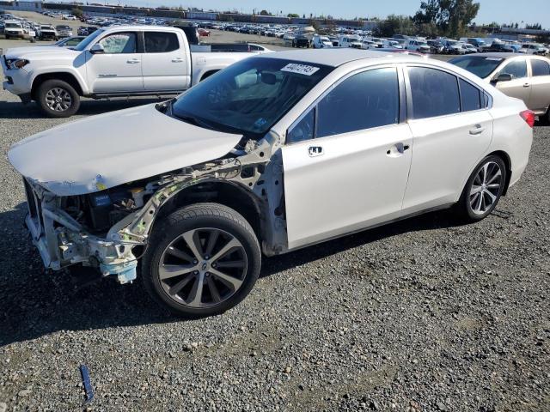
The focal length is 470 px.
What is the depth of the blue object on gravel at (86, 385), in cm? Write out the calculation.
Endpoints: (83, 364), (90, 401)
Actual span ≈ 21.7 cm
Span in pixels = sqrt((90 - 83)^2 + (401 - 364)^2) = 38 px
Depth = focal length * actual span / span in pixels = 470 * 21.7 / 38 = 268.4 cm
